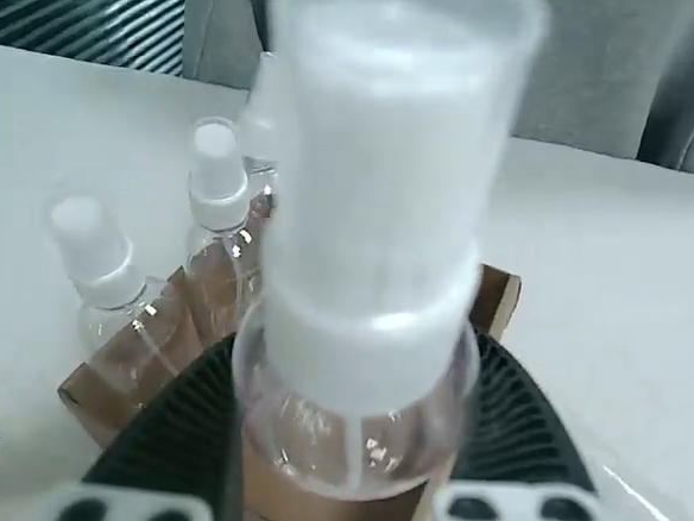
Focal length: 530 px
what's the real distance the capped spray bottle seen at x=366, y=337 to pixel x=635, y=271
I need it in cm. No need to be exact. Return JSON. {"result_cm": 33}
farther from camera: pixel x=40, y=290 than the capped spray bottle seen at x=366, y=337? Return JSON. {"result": true}
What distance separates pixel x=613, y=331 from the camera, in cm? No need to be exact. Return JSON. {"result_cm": 32}
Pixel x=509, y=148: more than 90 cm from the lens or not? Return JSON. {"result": false}
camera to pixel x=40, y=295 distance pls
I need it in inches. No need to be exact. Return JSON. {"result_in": 13}
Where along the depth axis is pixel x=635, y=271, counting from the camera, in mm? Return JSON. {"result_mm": 362}
